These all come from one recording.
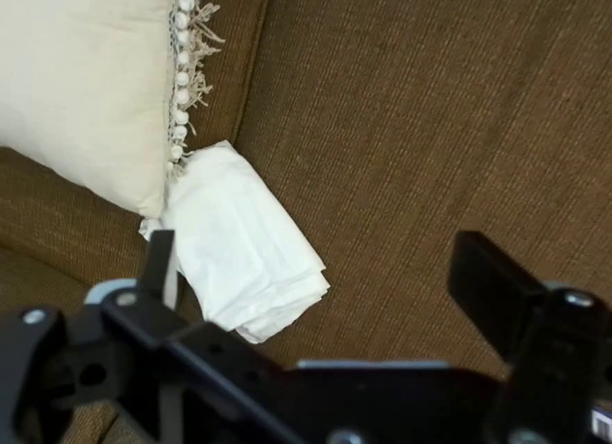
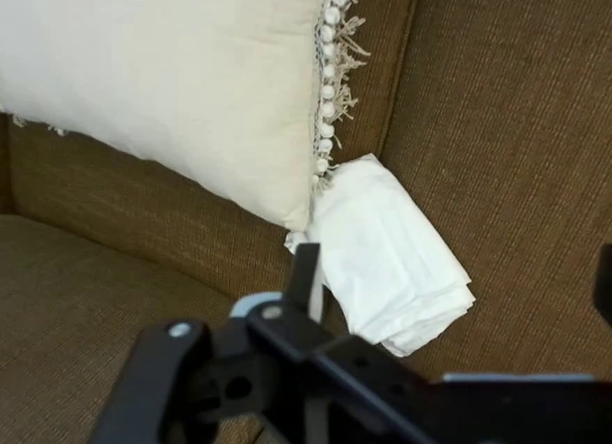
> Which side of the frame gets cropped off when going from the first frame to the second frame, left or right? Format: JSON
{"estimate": "right"}
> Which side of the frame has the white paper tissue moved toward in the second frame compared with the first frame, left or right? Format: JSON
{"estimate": "right"}
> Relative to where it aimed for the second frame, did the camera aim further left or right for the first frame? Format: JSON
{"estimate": "right"}
